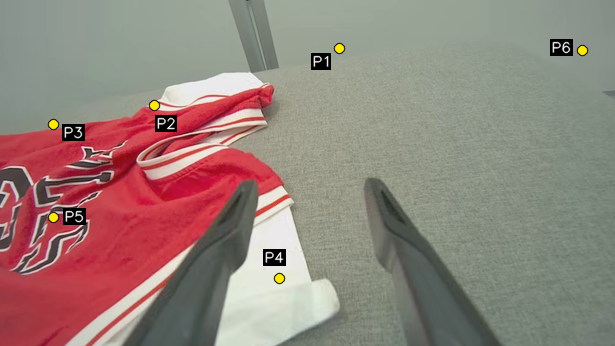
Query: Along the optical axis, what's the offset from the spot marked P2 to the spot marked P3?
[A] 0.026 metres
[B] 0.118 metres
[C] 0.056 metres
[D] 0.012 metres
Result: [C] 0.056 metres
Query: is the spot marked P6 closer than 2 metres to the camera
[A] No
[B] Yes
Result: [B] Yes
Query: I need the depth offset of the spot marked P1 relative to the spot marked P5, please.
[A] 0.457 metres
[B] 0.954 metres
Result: [A] 0.457 metres
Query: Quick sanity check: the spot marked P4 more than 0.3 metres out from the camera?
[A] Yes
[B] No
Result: [B] No
